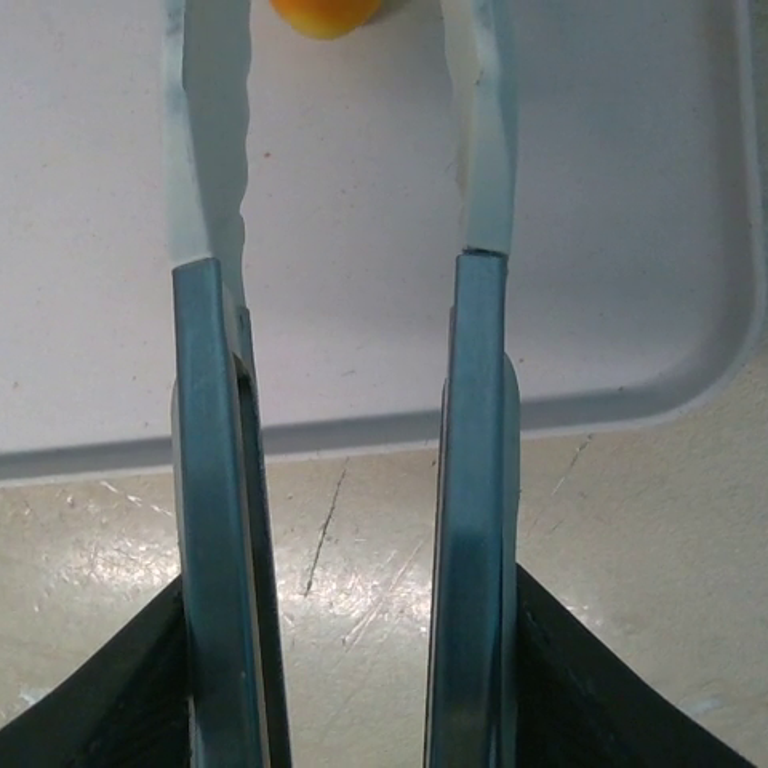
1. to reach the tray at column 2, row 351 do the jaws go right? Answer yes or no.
no
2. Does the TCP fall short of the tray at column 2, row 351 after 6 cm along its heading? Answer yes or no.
yes
